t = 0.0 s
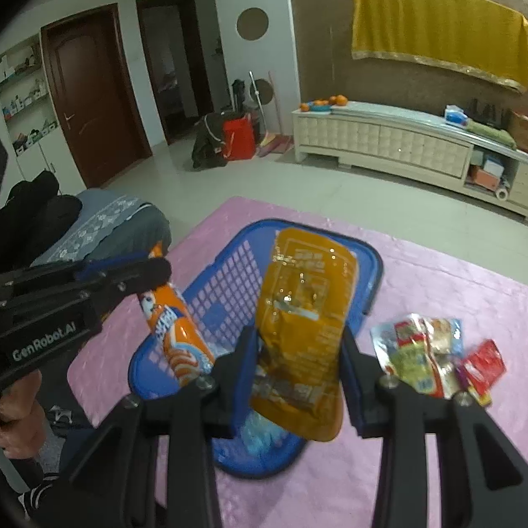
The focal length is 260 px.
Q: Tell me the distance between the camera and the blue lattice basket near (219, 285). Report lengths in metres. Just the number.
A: 0.294
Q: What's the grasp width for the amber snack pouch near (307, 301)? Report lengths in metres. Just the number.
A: 0.036
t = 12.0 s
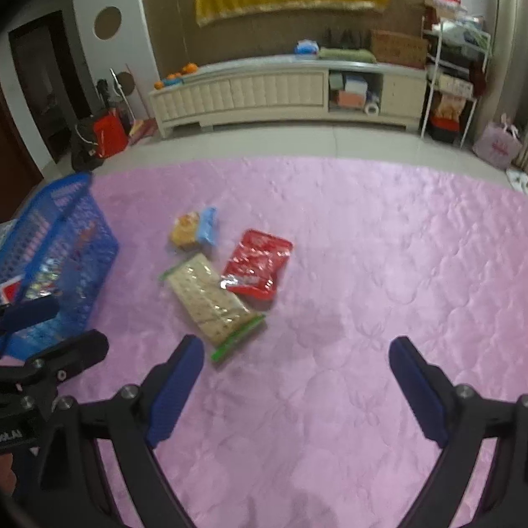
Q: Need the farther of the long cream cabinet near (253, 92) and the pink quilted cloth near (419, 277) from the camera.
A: long cream cabinet
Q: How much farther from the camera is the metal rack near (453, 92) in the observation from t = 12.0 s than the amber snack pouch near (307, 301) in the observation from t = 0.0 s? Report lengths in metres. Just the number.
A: 0.850
